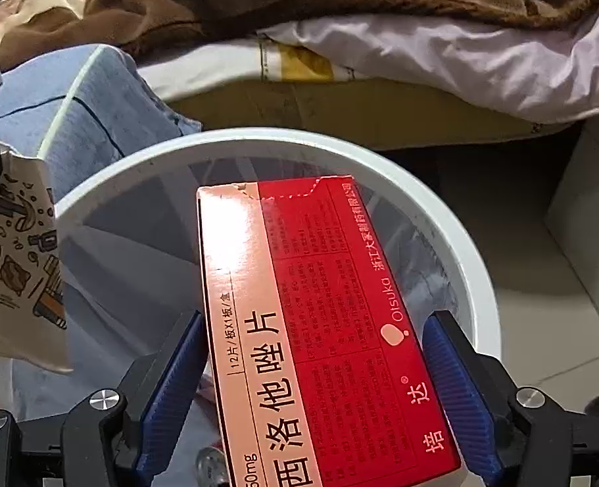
[request] Tell me which of the red medicine box at (321, 347) and the bin at (459, 235) is more distant from the lens.
1) the bin 2) the red medicine box
[reply] 1
[request] Along the viewing direction, how far away is the point at (6, 227)?
1) 0.111 m 2) 0.320 m 3) 0.189 m
[reply] 1
[request] i need the depth for the point at (441, 127)
1) 1.308 m 2) 2.769 m 3) 0.618 m
[reply] 3
[request] For this image, determine the depth of the point at (313, 422).
1) 0.043 m 2) 0.094 m
[reply] 2
[request] Camera distance of the point at (546, 312)?
1) 1.072 m 2) 0.685 m 3) 2.630 m 4) 1.680 m
[reply] 2
[request] From this vantage point, how far off is the point at (214, 83)?
1) 0.915 m 2) 0.546 m
[reply] 2
